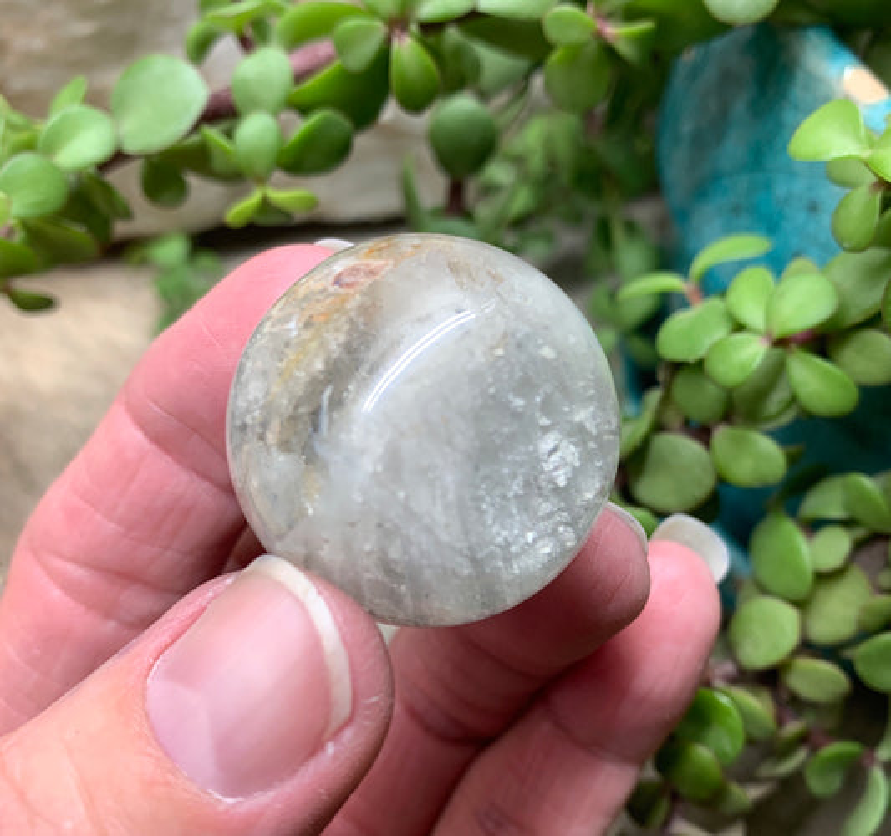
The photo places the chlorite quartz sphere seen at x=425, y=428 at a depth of 12.1 cm.
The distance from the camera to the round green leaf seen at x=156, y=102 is 16.9 cm.
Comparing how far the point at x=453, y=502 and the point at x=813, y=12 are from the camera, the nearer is the point at x=453, y=502.
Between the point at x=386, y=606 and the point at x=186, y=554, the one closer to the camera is the point at x=386, y=606.
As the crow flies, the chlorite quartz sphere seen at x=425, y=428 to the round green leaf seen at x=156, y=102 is 7.1 cm.
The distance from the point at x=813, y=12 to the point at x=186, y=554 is 10.2 cm.
